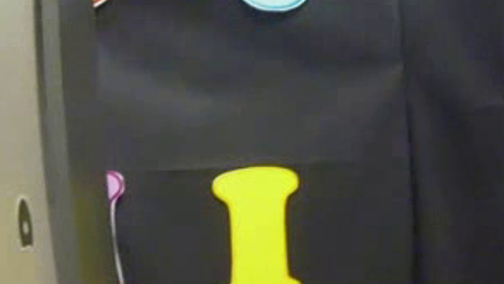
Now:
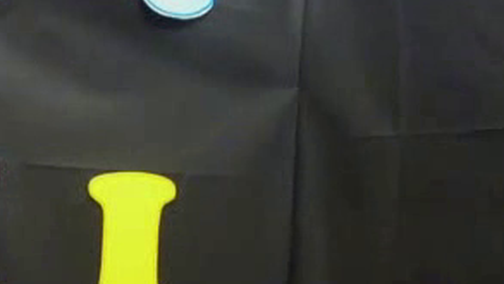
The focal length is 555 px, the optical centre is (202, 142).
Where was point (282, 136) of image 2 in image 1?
[395, 117]
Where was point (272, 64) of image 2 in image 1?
[375, 46]
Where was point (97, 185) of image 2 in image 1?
[220, 183]
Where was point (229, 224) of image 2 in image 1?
[352, 208]
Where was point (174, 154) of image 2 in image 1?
[291, 144]
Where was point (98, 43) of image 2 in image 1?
[203, 45]
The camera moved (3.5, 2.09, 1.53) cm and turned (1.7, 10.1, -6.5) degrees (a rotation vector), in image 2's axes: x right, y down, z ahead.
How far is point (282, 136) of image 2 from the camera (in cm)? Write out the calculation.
Match in image 1: (395, 117)
Lens distortion: too large to triangulate
Depth by eye ≈ 106.7 cm
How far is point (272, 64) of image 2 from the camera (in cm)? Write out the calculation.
Match in image 1: (375, 46)
Lens distortion: too large to triangulate
Depth by eye ≈ 105.9 cm
